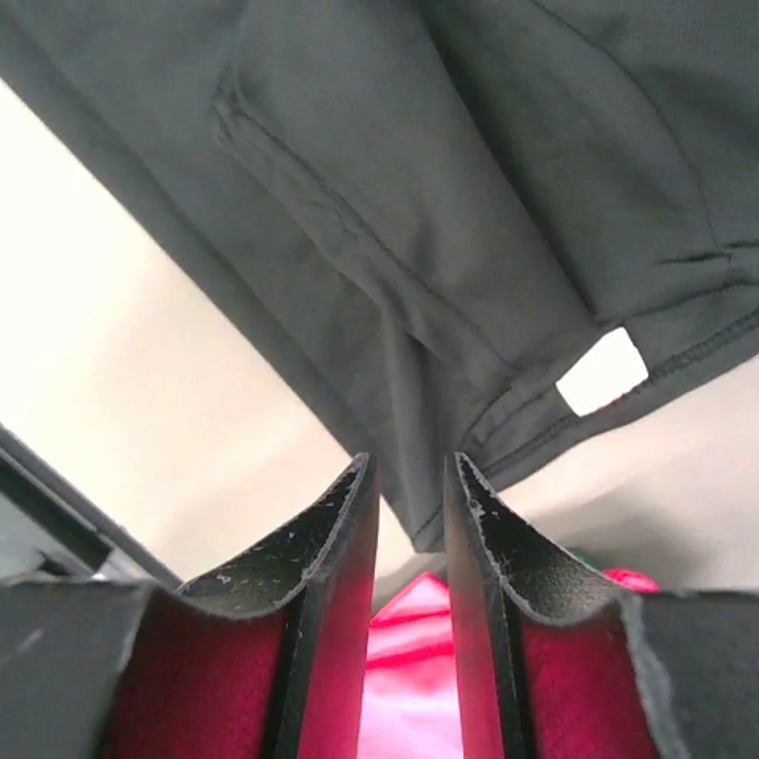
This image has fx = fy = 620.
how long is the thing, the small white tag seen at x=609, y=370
about 3.3 centimeters
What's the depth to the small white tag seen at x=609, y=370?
about 22.9 centimeters
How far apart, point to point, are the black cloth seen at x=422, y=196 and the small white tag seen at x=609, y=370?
about 9.3 centimeters
